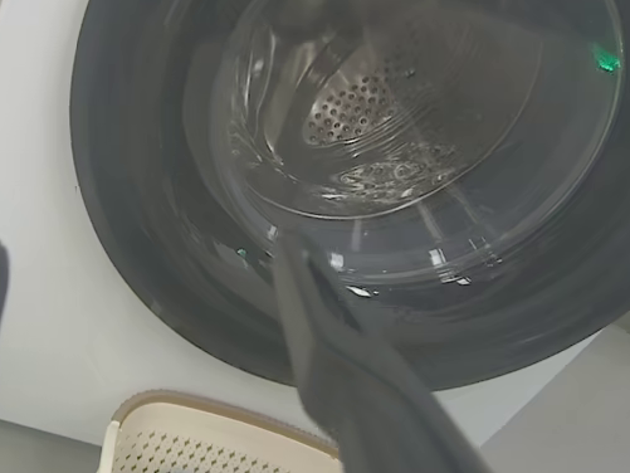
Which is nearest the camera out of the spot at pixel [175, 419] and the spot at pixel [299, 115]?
The spot at pixel [299, 115].
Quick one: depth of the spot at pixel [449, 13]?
About 18.0 inches.
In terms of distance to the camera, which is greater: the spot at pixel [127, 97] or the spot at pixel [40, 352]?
The spot at pixel [40, 352].
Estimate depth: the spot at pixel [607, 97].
About 18.8 inches.
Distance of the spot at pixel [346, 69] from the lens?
About 18.9 inches.
